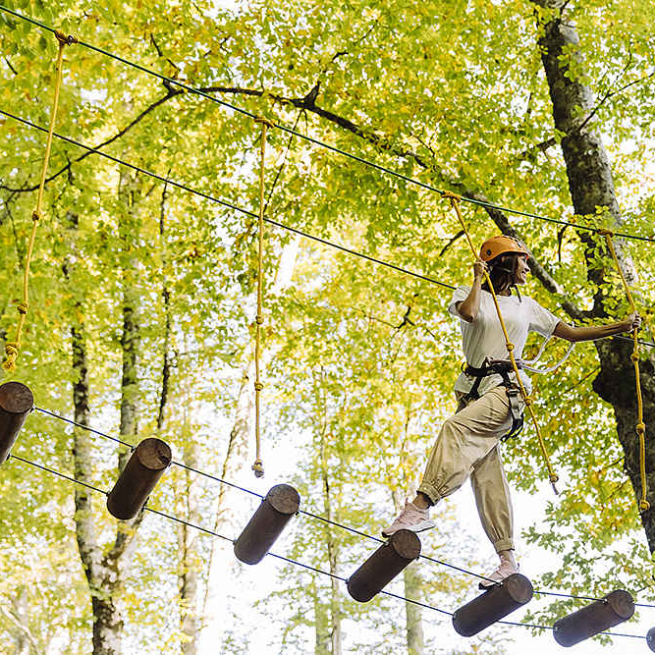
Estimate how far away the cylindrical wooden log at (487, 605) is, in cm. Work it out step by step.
Opposite edges: (454, 628), (530, 582)
Actual span ≈ 41.2 cm
Apparent span = √((530 - 454)² + (628 - 582)²) = 89 px
Focal length ≈ 850 px
Depth = focal length × actual span / apparent span = 850 × 41.2 / 89 = 393.5 cm
